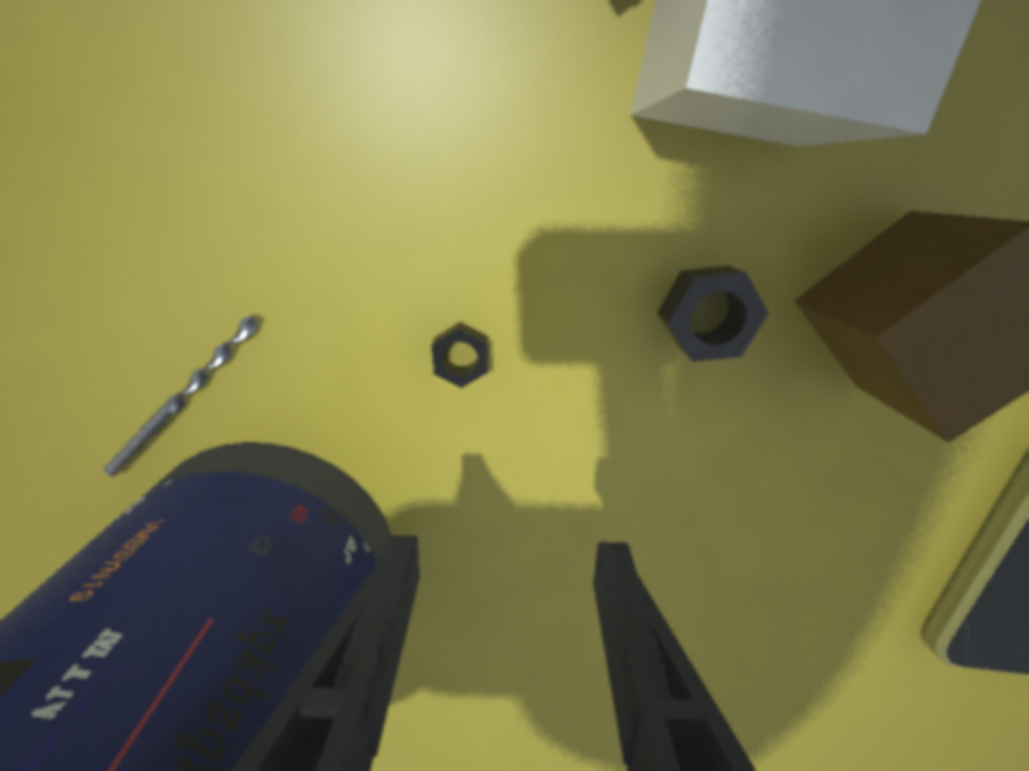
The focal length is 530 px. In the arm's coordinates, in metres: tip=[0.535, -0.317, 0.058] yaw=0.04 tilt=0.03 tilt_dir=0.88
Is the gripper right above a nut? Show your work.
Nut: pixel (455, 370)
Where the gripper would land: (507, 425)
Gap right in the image ≈ -0.013 m
Gap up in the image ≈ 0.017 m
Image right, in the arm's axes = (cos(yaw), sin(yaw)) = (cos(0.04), sin(0.04)) = (0.999, 0.040)
Image up, in the arm's axes = (-sin(yaw), cos(yaw)) = (-0.040, 0.999)
Move = gap right * image right + gap up * image up = -0.013 * (0.999, 0.040) + 0.017 * (-0.040, 0.999) = (-0.014, 0.016) m
Goal = tip + move = (0.535, -0.317) + (-0.014, 0.016) = (0.521, -0.301) m
Length of the move = sqrt((-0.014)^2 + 0.016^2) = 0.021 m
Lined up (within 0.02 m)? 0.021 >= 0.02, so no
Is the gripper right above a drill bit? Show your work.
Drill bit: pixel (179, 398)
Where the gripper would land: (507, 425)
Gap right in the image ≈ -0.081 m
Gap up in the image ≈ 0.007 m
Image right, in the arm's axes = (cos(yaw), sin(yaw)) = (cos(0.04), sin(0.04)) = (0.999, 0.040)
Image up, in the arm's axes = (-sin(yaw), cos(yaw)) = (-0.040, 0.999)
Move = gap right * image right + gap up * image up = -0.081 * (0.999, 0.040) + 0.007 * (-0.040, 0.999) = (-0.081, 0.004) m
Goal = tip + move = (0.535, -0.317) + (-0.081, 0.004) = (0.454, -0.313) m
Length of the move = sqrt((-0.081)^2 + 0.004^2) = 0.081 m
Lined up (within 0.02 m)? 0.081 >= 0.02, so no
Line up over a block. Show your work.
Block: pixel (933, 318)
Where the gripper would land: (507, 425)
Gap right in the image ≈ 0.077 m
Gap up in the image ≈ 0.039 m
Image right, in the arm's axes = (cos(yaw), sin(yaw)) = (cos(0.04), sin(0.04)) = (0.999, 0.040)
Image up, in the arm's axes = (-sin(yaw), cos(yaw)) = (-0.040, 0.999)
Move = gap right * image right + gap up * image up = 0.077 * (0.999, 0.040) + 0.039 * (-0.040, 0.999) = (0.075, 0.042) m
Goal = tip + move = (0.535, -0.317) + (0.075, 0.042) = (0.610, -0.275) m
Length of the move = sqrt(0.075^2 + 0.042^2) = 0.086 m
Already lined up (within 0.02 m)? 0.086 >= 0.02, so no
